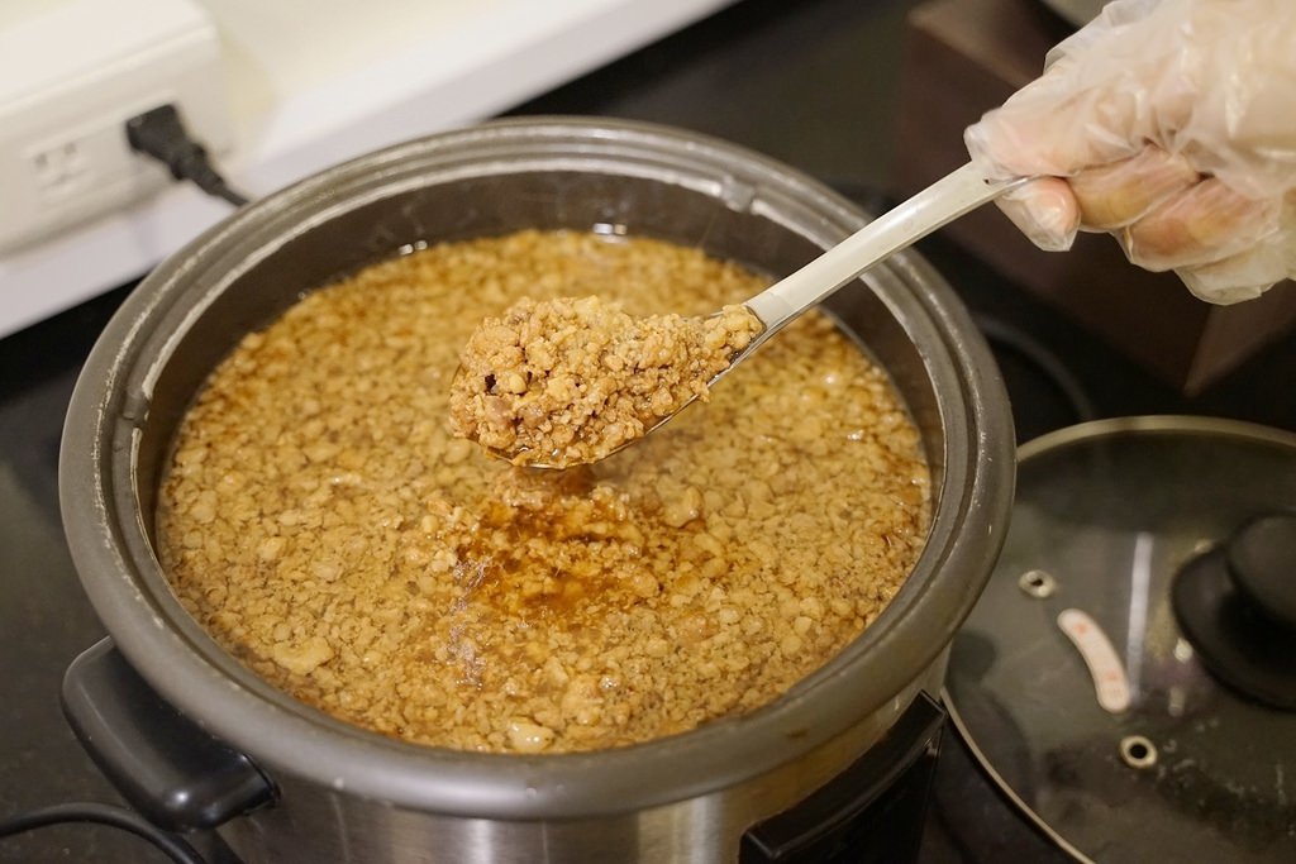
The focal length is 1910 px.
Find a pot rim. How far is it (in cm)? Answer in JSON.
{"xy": [475, 772], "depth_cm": 59.1}
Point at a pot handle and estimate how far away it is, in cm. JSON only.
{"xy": [156, 746], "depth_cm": 62.5}
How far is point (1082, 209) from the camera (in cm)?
70.8
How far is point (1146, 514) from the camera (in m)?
0.826
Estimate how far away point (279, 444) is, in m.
0.770
